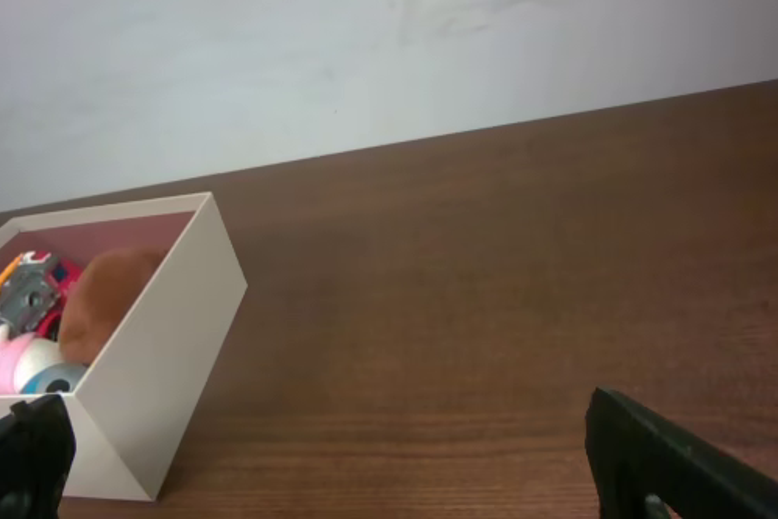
The pink toy located at (16, 357), relative to the gripper: left side or right side?
Options: left | right
-> left
Checking alignment with the brown plush: does the arm go left or right?
Options: left | right
-> left
Question for the scene: gripper goes 50 cm ahead in its facing direction — is the brown plush still beyond it?
Options: No | Yes
-> No
